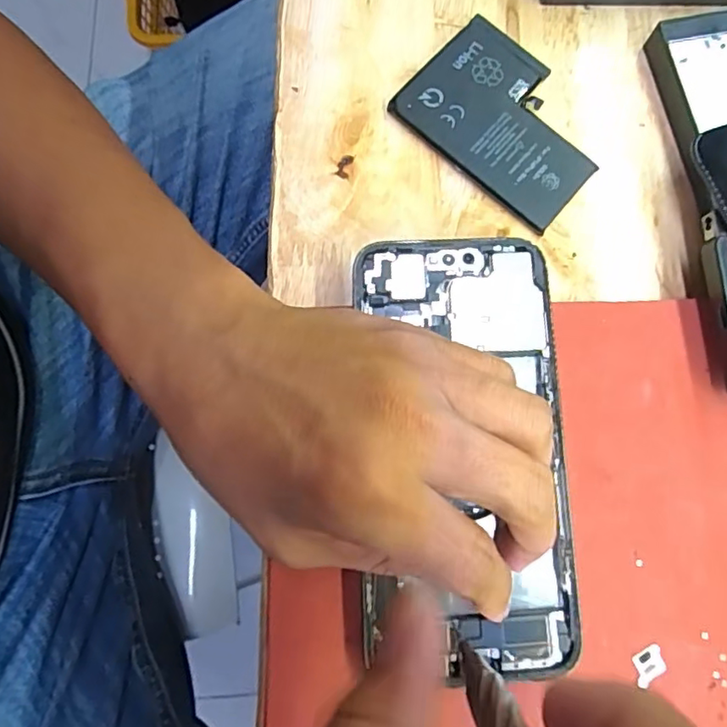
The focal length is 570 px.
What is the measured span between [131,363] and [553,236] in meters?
0.17

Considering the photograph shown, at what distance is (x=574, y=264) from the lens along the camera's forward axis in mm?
238

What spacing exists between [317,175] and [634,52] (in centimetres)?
16.3

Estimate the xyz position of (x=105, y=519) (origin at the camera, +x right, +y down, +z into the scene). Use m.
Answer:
(-0.170, 0.102, 0.416)

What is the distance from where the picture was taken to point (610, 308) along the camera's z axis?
229 millimetres

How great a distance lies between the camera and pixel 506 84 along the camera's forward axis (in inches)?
9.52

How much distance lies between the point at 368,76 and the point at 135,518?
0.38 metres

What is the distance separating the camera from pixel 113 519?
0.42 metres

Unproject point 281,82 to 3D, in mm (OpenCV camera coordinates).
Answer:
(-37, -128, 252)

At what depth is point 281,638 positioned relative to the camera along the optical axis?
0.22 m

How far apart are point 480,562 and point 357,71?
0.21m

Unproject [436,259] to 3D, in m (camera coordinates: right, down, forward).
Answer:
(0.030, -0.042, 0.223)

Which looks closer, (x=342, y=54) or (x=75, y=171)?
(x=75, y=171)

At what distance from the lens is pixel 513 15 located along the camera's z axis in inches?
9.88

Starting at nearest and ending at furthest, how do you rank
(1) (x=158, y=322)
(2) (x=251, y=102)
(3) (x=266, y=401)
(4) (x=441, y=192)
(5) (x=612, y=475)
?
(3) (x=266, y=401) → (1) (x=158, y=322) → (5) (x=612, y=475) → (4) (x=441, y=192) → (2) (x=251, y=102)

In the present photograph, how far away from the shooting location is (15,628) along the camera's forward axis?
0.38 m

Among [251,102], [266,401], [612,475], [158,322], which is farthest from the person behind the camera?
[251,102]

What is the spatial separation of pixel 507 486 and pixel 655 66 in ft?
0.71

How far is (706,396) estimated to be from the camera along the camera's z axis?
21.9cm

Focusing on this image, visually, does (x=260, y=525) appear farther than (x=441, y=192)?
No

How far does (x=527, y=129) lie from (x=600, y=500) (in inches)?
6.32

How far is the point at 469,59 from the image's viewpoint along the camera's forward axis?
244mm

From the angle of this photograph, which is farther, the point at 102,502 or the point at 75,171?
the point at 102,502
